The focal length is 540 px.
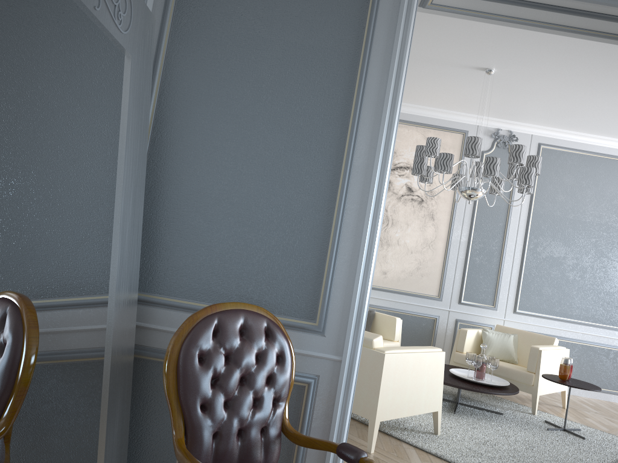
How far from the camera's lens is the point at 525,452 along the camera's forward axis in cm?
338

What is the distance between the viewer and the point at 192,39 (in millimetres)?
2073

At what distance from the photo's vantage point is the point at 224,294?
2025mm

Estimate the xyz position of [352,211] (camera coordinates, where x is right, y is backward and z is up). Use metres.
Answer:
(0.17, -2.04, 0.04)

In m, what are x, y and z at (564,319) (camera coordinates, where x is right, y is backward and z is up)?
(2.69, -5.64, -1.02)

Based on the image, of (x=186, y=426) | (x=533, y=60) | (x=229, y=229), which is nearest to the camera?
(x=186, y=426)

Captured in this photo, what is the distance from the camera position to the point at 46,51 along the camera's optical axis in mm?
1221

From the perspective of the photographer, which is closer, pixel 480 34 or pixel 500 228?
pixel 480 34

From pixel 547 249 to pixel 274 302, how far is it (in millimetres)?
4523

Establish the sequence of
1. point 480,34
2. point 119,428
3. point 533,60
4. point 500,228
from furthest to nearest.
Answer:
point 500,228 > point 533,60 > point 480,34 > point 119,428

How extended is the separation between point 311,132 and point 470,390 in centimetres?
271

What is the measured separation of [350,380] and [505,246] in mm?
4136

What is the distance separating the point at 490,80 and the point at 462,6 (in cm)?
250

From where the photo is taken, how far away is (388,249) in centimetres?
568

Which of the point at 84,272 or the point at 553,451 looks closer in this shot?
the point at 84,272

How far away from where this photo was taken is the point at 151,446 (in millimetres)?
1996

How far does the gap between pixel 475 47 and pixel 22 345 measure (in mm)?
3747

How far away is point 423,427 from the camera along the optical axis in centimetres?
354

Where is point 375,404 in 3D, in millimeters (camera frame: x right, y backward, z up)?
(371, -2980, -1015)

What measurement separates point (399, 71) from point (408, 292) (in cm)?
387

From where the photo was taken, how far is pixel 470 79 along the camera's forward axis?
15.3ft

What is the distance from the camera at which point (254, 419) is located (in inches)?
68.2

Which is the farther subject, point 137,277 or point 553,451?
point 553,451
